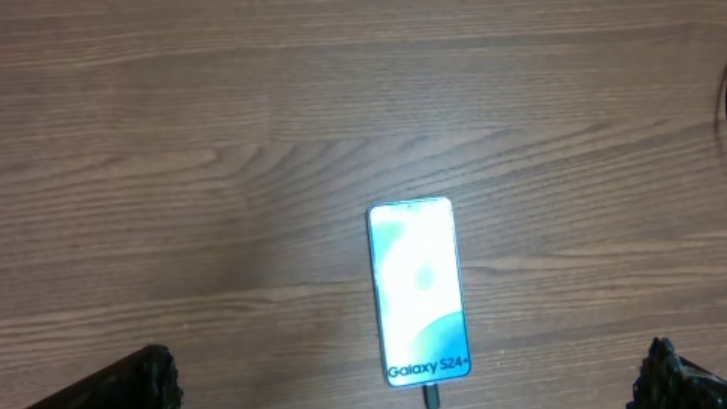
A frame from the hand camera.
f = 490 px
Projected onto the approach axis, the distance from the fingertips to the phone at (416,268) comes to 28.7 cm.
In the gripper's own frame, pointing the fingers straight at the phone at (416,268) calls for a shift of 0.1 cm right and 16.9 cm down.
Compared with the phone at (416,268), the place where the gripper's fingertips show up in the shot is lower.
